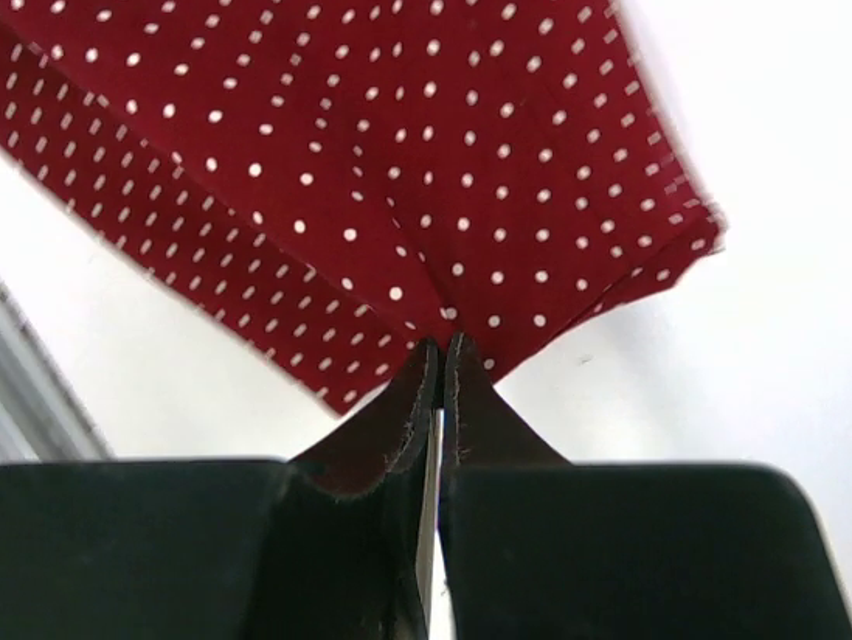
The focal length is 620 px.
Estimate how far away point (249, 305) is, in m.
0.262
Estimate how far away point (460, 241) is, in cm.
23.0
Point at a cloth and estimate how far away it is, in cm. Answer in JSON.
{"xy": [360, 118], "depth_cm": 22.8}
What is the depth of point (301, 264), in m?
0.256
